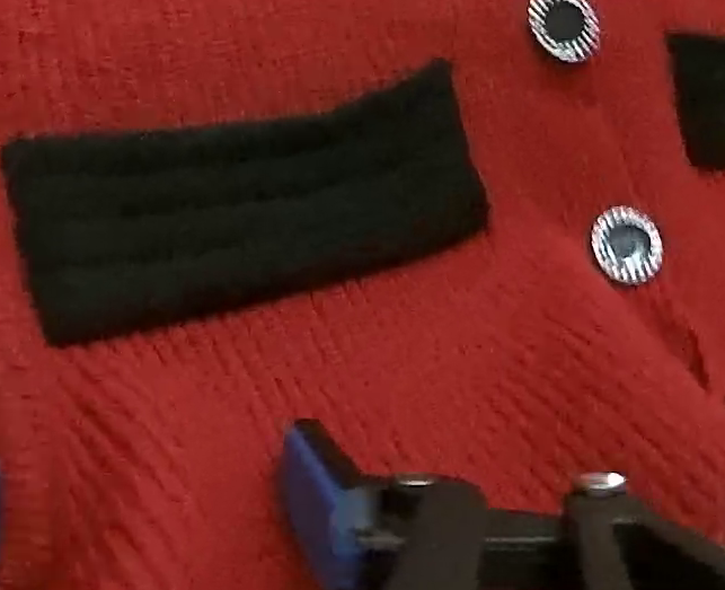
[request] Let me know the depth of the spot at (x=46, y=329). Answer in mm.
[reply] Roughly 167 mm.
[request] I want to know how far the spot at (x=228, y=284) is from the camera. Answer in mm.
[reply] Roughly 186 mm.
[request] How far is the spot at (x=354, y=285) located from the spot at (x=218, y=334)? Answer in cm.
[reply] Roughly 3.7 cm.
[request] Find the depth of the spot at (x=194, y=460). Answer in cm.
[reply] Roughly 16.6 cm.
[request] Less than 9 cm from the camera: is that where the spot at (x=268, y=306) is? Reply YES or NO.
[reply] NO.
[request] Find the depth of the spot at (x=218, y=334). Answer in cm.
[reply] Roughly 18.4 cm.
